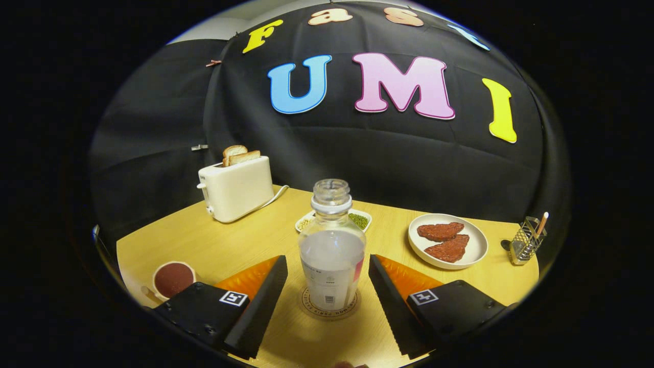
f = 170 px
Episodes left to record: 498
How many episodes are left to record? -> 498 episodes
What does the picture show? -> A fisheye view of a gripper in front of a bottle on a table with a toaster and food, before a black backdrop with colorful letters.
Estimate depth: the point at 447,240. Report lengths in millimeters. Answer in a sentence. -> The point at 447,240 lies at roughly 281 mm from the camera.
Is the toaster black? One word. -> White.
Determine whether the wooden table at 225,245 or the point at 330,315 is closer to the camera. Answer in a sentence. -> Between the point at 330,315 and the wooden table at 225,245, the nearer to the camera turns out to be the point at 330,315.
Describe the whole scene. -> A gripper with two orange and black fingers faces a clear bottle on a light wooden table. Around it are a white toaster holding bread, a white dish of reddish-brown meat-like pieces, and a metal holder. Behind the table hangs a black cloth with large colorful letters on it.
